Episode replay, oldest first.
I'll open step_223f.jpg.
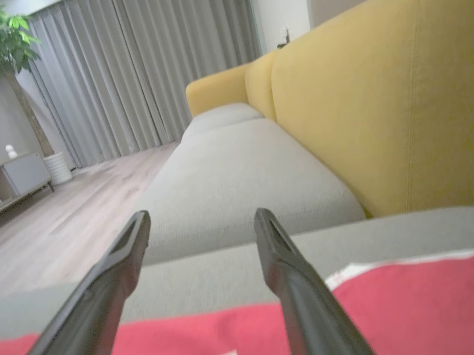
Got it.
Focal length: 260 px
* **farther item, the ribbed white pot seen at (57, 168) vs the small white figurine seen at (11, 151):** ribbed white pot
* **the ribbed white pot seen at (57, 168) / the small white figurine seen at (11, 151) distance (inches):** 21
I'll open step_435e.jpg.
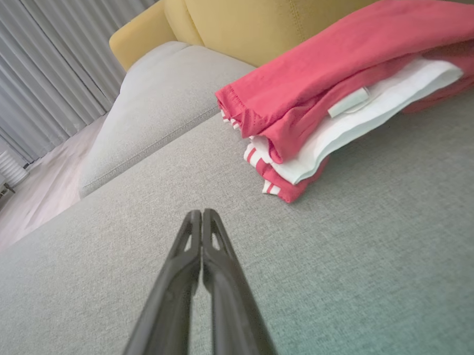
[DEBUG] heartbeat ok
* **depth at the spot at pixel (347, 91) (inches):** 8
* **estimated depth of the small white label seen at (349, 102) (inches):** 8
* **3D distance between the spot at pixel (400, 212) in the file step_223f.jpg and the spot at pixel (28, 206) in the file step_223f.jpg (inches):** 118
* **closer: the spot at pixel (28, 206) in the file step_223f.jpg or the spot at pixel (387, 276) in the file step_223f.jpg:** spot at pixel (387, 276) in the file step_223f.jpg
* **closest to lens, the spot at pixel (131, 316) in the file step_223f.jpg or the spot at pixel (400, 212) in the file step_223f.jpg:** spot at pixel (131, 316) in the file step_223f.jpg
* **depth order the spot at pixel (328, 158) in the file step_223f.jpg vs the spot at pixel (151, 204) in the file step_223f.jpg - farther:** spot at pixel (328, 158) in the file step_223f.jpg
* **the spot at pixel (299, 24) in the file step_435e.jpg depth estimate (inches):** 21
